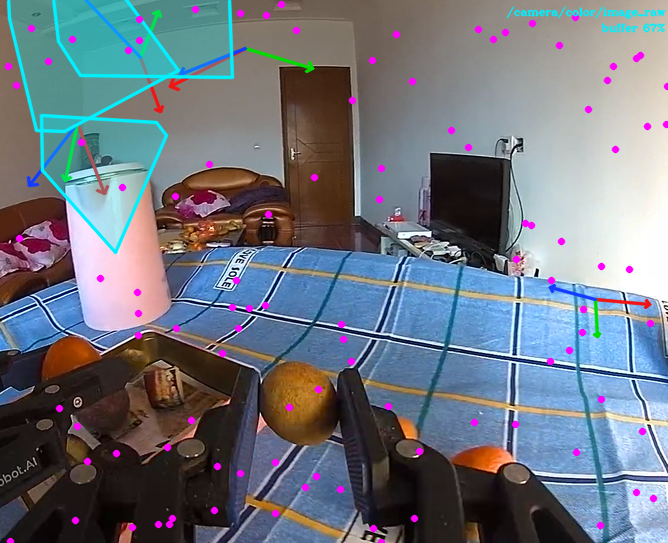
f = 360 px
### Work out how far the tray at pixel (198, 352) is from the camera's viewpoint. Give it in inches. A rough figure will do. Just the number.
12

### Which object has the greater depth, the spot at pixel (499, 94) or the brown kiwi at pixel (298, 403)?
spot at pixel (499, 94)

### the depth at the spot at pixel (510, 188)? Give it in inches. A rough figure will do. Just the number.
62

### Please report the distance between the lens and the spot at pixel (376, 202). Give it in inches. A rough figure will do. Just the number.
155

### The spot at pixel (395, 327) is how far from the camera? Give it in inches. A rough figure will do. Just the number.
16

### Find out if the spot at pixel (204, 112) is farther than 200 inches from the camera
no

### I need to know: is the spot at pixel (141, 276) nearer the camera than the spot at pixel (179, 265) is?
yes

